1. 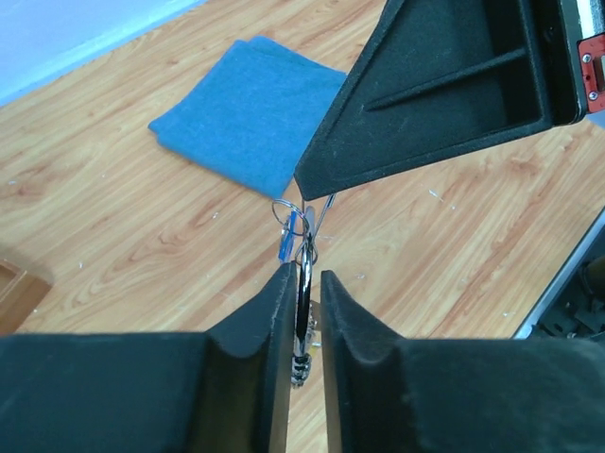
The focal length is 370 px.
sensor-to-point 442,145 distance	12 cm
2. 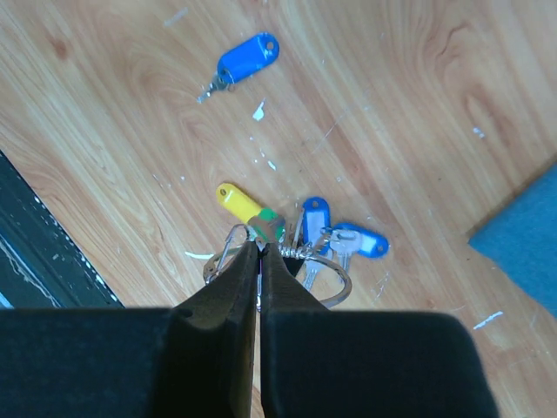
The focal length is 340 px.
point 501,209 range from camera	25 cm
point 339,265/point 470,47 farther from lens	Point 339,265
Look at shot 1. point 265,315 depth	9 cm
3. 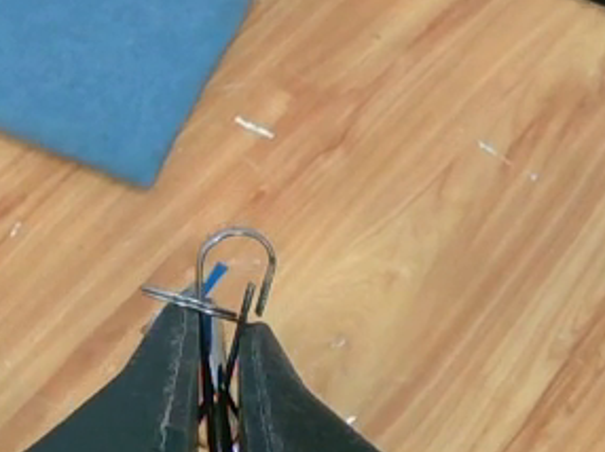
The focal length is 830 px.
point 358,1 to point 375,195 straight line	15 cm
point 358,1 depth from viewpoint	56 cm
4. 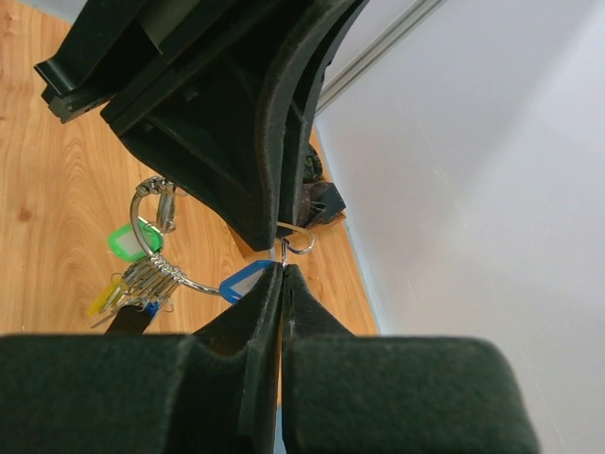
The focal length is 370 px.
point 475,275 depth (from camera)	65 cm
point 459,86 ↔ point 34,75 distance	71 cm
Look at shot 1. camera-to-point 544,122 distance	11 cm
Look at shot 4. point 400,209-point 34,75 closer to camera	Point 34,75
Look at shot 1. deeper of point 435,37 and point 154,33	Point 154,33
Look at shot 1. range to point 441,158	12 cm
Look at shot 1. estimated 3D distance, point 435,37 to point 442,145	3 cm
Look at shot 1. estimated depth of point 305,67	56 cm
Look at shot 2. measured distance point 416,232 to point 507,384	16 cm
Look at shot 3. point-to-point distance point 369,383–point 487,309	8 cm
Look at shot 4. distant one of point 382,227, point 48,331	Point 382,227
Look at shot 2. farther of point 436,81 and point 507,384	Point 507,384
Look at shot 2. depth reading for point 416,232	27 cm
